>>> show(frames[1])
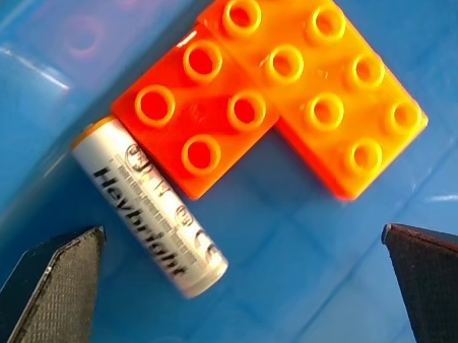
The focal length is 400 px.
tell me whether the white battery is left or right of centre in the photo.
Left
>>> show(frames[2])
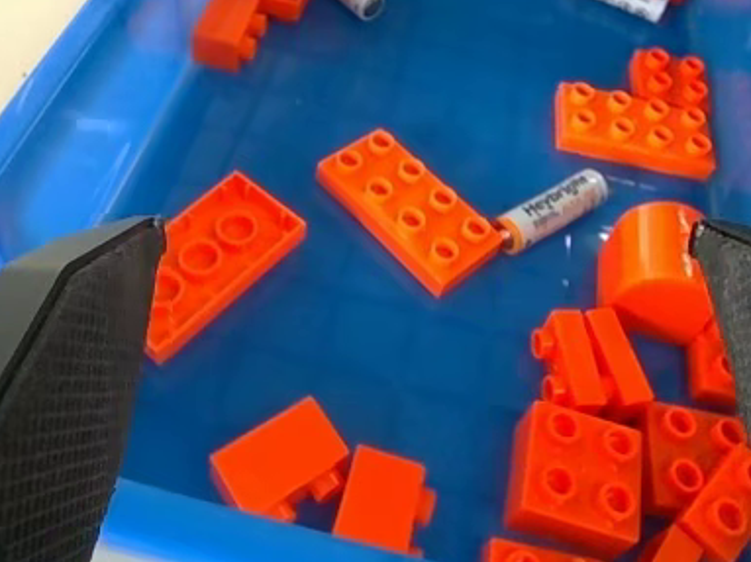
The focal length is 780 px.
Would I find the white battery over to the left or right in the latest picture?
Right
